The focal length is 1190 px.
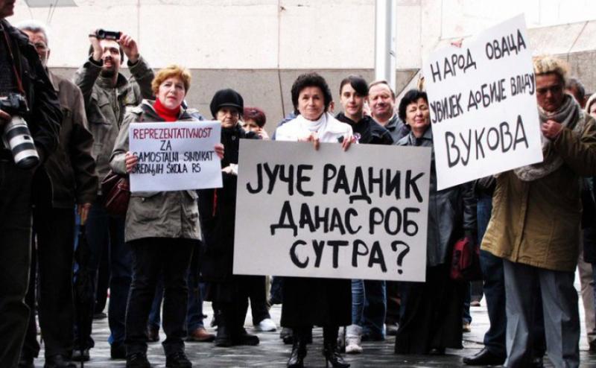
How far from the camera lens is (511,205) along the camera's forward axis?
686 cm

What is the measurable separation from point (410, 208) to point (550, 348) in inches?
48.0

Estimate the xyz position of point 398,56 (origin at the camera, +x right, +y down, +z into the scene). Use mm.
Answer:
(1291, -1646, 15344)

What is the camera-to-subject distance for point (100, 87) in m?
8.27

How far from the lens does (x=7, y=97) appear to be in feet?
18.1

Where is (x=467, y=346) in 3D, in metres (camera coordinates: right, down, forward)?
(1.27, 1.22, 8.96)

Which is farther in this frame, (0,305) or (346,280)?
(346,280)

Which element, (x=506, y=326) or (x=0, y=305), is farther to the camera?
(x=506, y=326)

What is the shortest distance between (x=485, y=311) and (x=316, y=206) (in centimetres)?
564

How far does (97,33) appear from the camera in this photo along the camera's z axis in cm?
782

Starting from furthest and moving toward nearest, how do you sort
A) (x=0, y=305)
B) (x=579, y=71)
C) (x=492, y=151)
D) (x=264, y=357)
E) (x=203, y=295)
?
1. (x=579, y=71)
2. (x=203, y=295)
3. (x=264, y=357)
4. (x=492, y=151)
5. (x=0, y=305)

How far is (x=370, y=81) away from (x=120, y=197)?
26.8 ft

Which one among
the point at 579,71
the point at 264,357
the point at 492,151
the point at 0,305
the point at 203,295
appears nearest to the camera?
the point at 0,305

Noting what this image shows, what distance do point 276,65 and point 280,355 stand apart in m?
7.82

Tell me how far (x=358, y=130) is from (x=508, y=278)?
2.18m

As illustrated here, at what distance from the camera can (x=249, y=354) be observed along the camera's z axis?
8273 mm

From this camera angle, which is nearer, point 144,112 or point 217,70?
point 144,112

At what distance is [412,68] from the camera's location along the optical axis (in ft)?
50.2

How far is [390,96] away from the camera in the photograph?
32.6ft

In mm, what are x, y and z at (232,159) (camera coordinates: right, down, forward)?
(-498, -190, 9094)

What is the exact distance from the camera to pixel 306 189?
7.27 m

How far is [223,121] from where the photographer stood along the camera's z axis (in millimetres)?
8984

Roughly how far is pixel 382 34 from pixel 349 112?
420 cm
